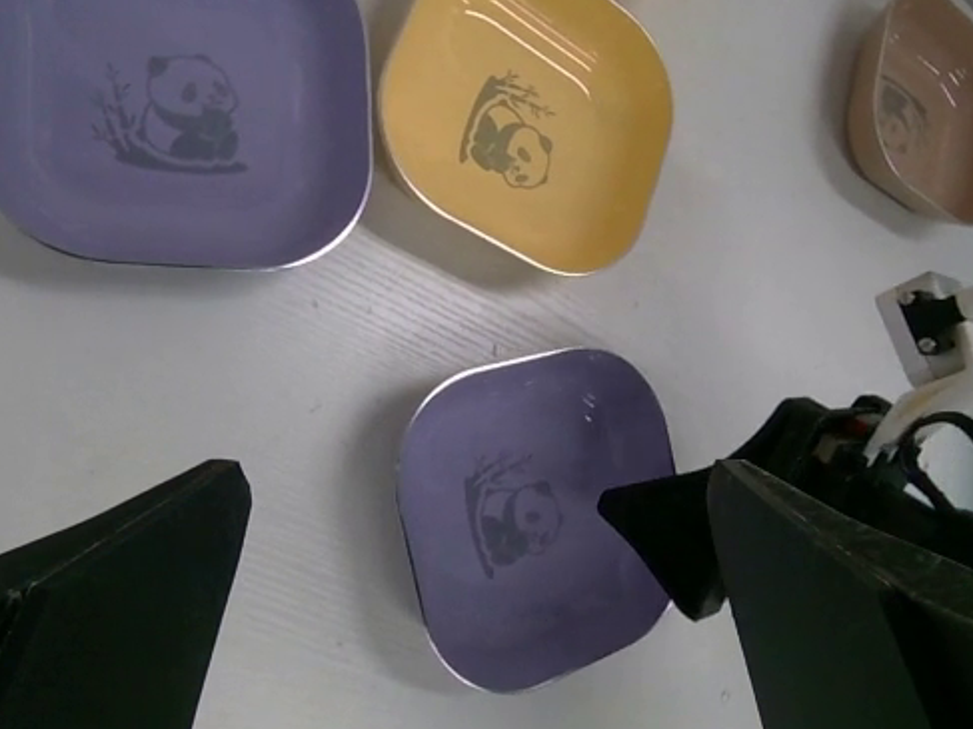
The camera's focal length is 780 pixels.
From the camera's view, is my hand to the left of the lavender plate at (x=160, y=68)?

No

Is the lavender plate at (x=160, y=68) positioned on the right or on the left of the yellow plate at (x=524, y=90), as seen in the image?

left

